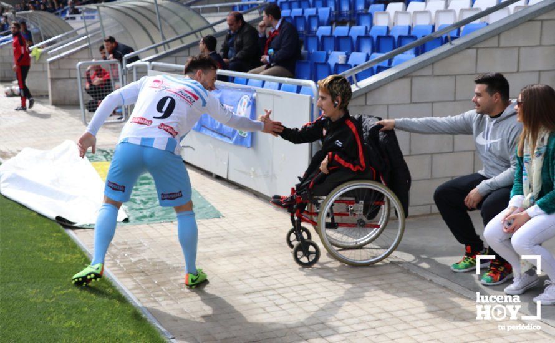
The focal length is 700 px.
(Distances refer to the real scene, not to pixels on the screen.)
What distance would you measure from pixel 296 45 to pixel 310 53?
0.77 m

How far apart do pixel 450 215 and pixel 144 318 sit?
2624mm

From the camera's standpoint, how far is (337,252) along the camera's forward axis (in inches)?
230

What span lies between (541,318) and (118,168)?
10.3 ft

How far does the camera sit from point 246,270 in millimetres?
5836

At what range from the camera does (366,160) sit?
5.78 metres

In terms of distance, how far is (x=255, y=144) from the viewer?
837 centimetres

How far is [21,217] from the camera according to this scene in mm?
7410

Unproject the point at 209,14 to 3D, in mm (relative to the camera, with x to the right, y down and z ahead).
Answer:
(-1700, -3904, 17328)

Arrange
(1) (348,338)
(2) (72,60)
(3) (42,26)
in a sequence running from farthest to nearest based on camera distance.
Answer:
(3) (42,26)
(2) (72,60)
(1) (348,338)

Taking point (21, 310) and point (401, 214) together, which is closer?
point (21, 310)

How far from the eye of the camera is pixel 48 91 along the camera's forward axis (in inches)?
747

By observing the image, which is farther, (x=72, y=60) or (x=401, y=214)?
(x=72, y=60)

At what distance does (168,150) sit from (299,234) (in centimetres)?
143

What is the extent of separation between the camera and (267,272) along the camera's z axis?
5773 mm

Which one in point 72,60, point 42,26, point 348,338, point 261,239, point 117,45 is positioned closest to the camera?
point 348,338

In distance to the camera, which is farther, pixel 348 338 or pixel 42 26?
pixel 42 26

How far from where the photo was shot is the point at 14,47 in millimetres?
17672

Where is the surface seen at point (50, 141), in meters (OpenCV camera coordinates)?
(-4.07, -0.53, 12.51)

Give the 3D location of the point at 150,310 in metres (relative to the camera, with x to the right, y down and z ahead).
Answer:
(-0.90, 0.99, 4.94)

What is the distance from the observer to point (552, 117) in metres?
4.82

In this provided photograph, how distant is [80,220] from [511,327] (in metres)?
4.62

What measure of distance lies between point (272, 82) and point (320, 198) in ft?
8.24
